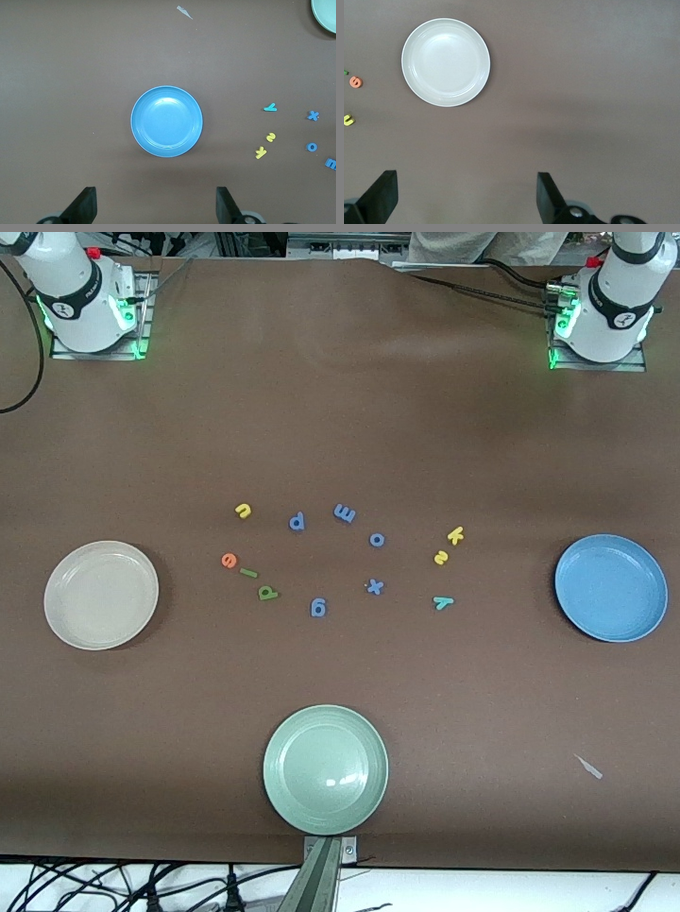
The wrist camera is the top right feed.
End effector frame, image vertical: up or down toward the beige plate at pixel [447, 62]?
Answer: Up.
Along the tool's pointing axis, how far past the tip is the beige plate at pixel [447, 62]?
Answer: 40.1 centimetres.
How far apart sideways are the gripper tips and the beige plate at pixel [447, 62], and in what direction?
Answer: Left: 7.4 centimetres.
